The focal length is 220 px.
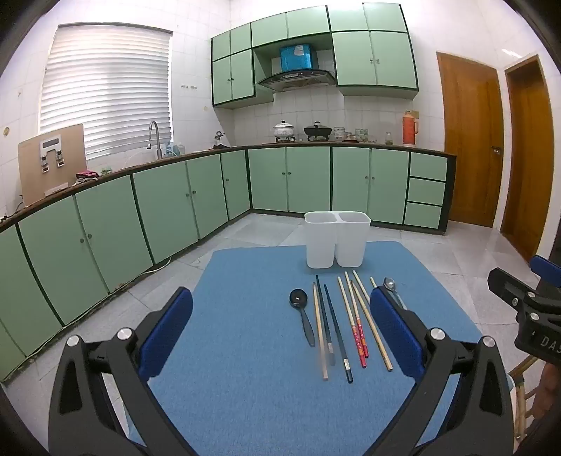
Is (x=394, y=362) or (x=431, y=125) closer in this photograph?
(x=394, y=362)

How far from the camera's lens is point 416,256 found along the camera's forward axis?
140.7cm

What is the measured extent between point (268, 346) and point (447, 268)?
151.7 centimetres

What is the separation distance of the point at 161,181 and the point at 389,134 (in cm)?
194.7

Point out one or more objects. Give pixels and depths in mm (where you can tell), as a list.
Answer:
- white two-compartment holder (337, 244): 491 mm
- black spoon (302, 314): 370 mm
- blue mat (245, 351): 300 mm
- metal spoon (391, 286)

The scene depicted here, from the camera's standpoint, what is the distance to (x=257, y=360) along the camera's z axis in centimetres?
28.4

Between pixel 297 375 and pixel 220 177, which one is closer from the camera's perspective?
pixel 297 375

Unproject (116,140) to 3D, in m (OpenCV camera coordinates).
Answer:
(-1.421, -0.768, 1.320)

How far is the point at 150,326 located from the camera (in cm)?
7.0

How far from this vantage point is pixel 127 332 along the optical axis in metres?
0.061

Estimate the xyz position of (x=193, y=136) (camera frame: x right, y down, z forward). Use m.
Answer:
(-1.005, -1.059, 2.136)

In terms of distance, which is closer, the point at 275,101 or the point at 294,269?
the point at 294,269

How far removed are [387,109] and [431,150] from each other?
0.789 m

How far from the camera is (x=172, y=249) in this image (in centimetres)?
151.7

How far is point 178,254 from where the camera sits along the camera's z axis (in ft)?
5.429

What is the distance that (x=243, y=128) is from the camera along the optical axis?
2.726m

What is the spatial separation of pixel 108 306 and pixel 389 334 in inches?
60.83

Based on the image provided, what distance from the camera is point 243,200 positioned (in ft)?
7.629
